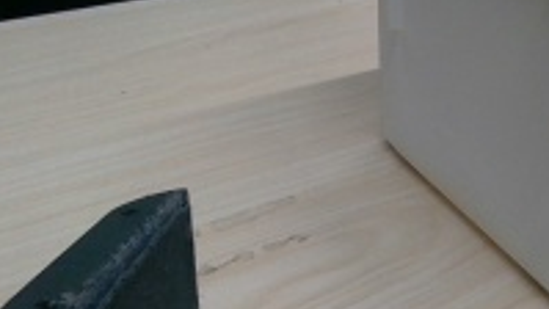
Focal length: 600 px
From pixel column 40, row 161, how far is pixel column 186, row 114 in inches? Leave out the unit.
3.1
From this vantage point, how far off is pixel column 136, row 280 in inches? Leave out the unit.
3.2
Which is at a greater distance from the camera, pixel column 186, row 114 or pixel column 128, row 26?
pixel column 128, row 26
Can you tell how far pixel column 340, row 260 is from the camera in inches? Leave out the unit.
9.9
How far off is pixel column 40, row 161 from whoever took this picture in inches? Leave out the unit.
13.1
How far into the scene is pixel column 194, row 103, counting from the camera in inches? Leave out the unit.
14.5
